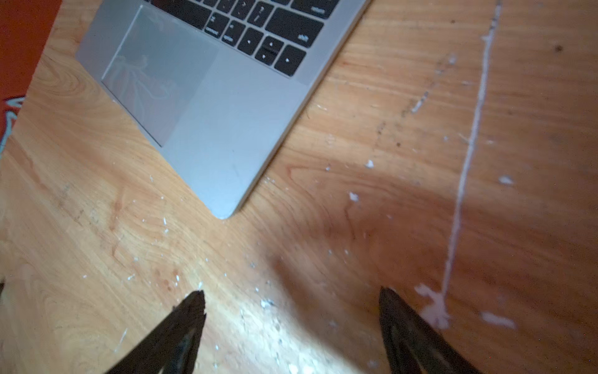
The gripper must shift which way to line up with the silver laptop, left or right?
Left for the silver laptop.
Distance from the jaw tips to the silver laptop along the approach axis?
The silver laptop is 11.7 cm ahead.
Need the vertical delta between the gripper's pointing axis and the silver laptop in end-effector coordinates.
Estimate: 8.8 cm up.
